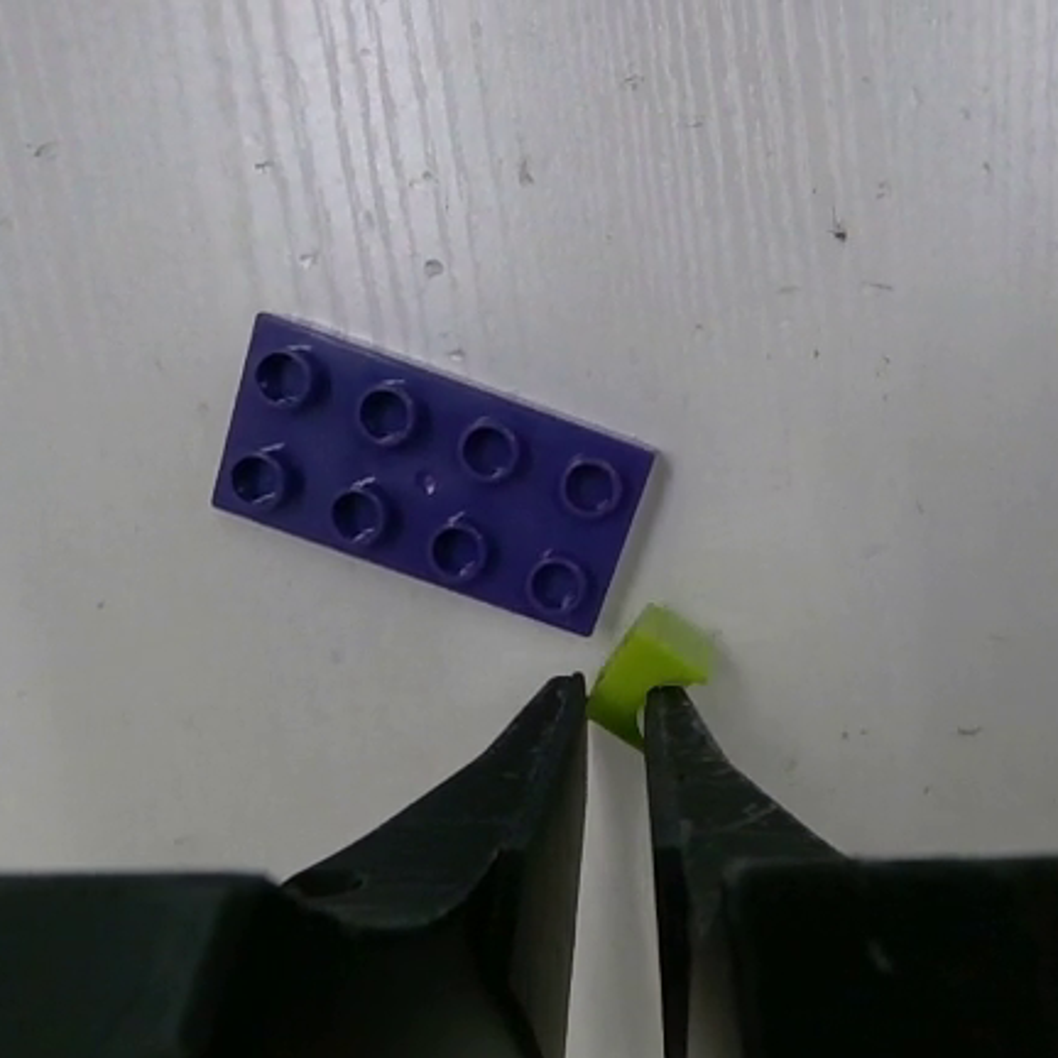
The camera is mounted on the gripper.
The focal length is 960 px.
Operator: If paint floods the photo upward from the bottom, does the lime green lego near (662, 650) stay clear of it longer than the purple lego near (368, 454)?
Robot: no
Operator: To get the purple lego near (368, 454) out of the picture by the longest sideways route, do I slide it right or left?
Robot: right
Operator: Cropping slivers off the image's upper edge, which object is lost sooner, the purple lego near (368, 454) or the lime green lego near (662, 650)?
Robot: the purple lego
Operator: If you stuck a marker halfway between the purple lego near (368, 454) and the lime green lego near (662, 650), which side of the marker would the lime green lego near (662, 650) be on, left or right?
Robot: right
